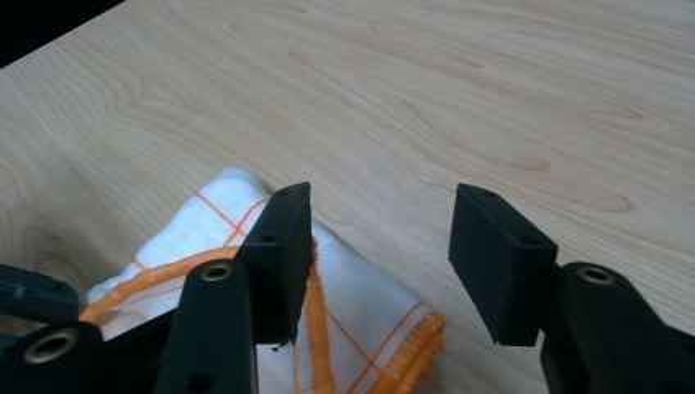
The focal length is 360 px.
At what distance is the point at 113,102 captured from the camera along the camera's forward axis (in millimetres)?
298

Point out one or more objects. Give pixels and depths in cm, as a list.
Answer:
- cloth [353,327]: 13.9 cm

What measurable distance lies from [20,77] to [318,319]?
0.412 metres

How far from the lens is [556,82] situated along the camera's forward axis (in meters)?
0.227

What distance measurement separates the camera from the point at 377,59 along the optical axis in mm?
271

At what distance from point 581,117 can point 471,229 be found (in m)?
0.165

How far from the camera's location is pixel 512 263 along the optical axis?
0.242 feet

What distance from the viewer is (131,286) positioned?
16.3 centimetres

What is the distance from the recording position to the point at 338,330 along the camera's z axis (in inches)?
5.49

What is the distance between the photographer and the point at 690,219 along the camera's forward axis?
165 mm

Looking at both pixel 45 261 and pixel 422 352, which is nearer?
pixel 422 352

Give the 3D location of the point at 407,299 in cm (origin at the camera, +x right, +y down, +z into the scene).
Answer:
(2.5, 4.1, 14.4)

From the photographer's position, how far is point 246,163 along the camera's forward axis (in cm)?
23.2

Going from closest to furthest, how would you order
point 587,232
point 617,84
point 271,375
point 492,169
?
point 271,375
point 587,232
point 492,169
point 617,84

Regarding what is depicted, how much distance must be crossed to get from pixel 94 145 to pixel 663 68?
395mm

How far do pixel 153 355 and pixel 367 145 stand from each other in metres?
0.177

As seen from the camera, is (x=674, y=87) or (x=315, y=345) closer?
(x=315, y=345)

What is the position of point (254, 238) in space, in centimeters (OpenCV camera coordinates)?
(-1.9, 0.9, 7.5)
